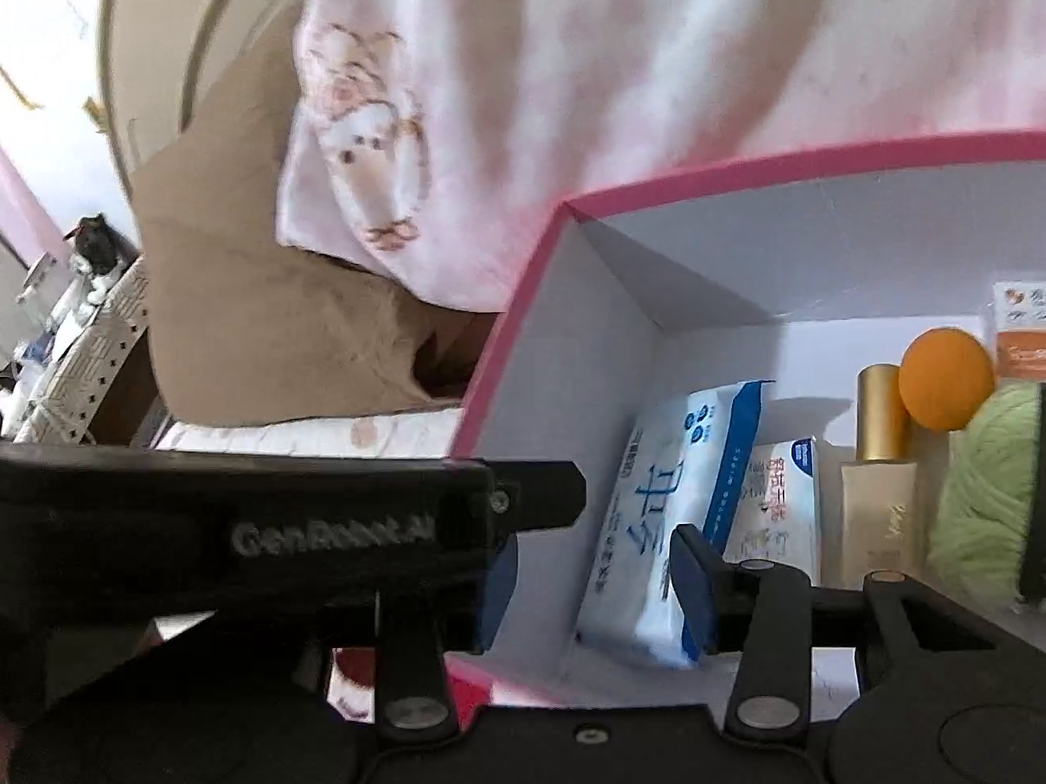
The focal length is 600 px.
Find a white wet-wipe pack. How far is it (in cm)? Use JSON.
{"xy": [685, 460], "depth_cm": 24.6}
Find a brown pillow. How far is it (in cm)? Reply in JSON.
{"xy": [262, 330], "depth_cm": 46.1}
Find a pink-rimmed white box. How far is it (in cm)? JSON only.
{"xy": [800, 269], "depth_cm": 26.1}
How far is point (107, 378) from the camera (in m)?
1.09
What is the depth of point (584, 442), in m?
0.28
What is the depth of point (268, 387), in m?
0.49
